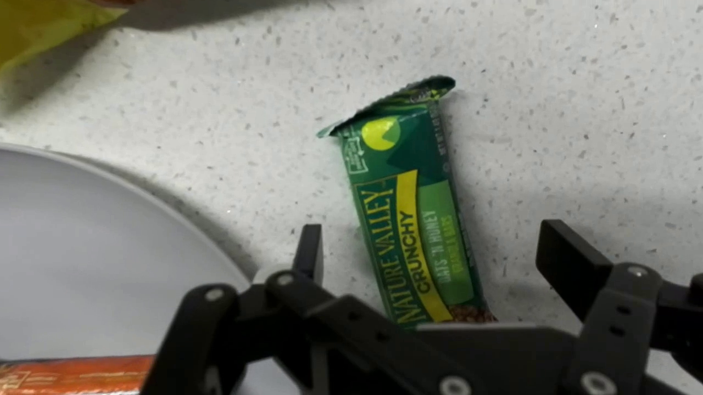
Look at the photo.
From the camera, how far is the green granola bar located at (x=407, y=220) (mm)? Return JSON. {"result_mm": 158}
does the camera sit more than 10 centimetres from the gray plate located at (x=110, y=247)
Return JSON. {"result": true}
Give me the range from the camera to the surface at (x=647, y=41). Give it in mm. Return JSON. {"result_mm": 159}
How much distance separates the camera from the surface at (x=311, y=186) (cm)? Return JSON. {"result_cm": 17.9}
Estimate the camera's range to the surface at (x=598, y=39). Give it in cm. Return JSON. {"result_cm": 15.9}
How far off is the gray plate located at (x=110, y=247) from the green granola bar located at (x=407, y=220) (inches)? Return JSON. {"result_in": 5.4}
